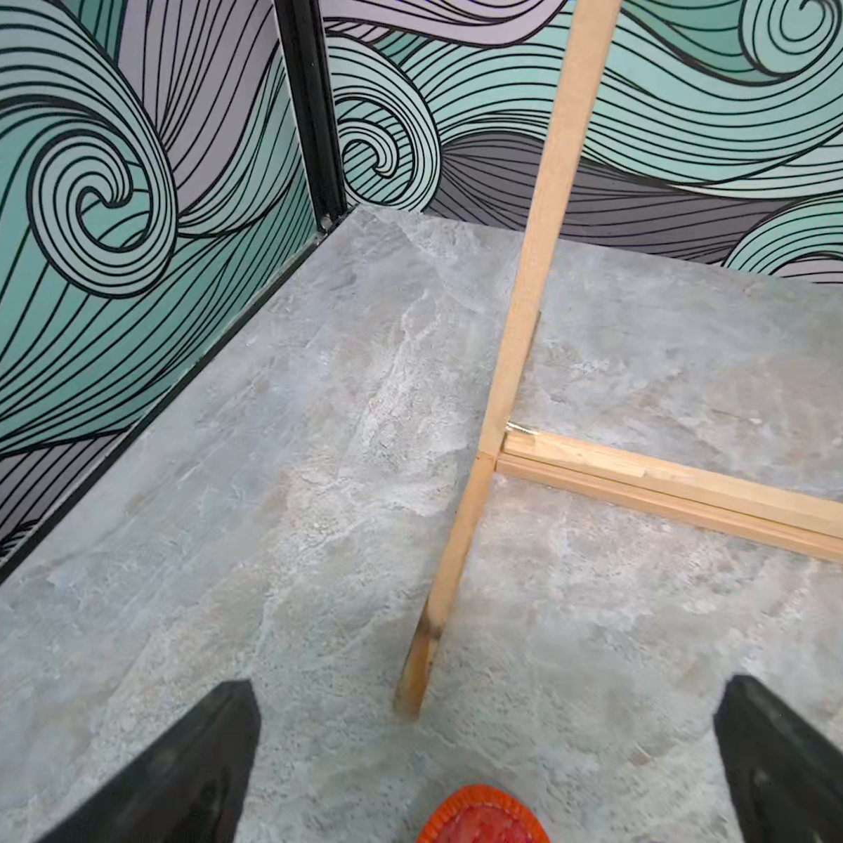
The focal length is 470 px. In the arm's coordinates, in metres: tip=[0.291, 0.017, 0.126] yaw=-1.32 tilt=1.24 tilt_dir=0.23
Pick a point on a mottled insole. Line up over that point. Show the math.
Mottled insole: at (481, 814)
Where the gripper would land: (471, 801)
Offset right in the image ≈ 0.004 m
Offset up in the image ≈ -0.004 m
Image right, in the arm's axes = (cos(yaw), sin(yaw)) = (cos(-1.32), sin(-1.32)) = (0.248, -0.969)
Image up, in the arm's axes = (-sin(yaw), cos(yaw)) = (0.969, 0.248)
Move = offset right × image right + offset up × image up = 0.004 × (0.248, -0.969) + (-0.004) × (0.969, 0.248) = (-0.003, -0.005) m
Target = tip + move = (0.291, 0.017) + (-0.003, -0.005) = (0.288, 0.012) m
Distance to move = √((-0.003)² + (-0.005)²) = 0.006 m
Lined up before moving (within 0.02 m)? 0.006 < 0.02, so yes
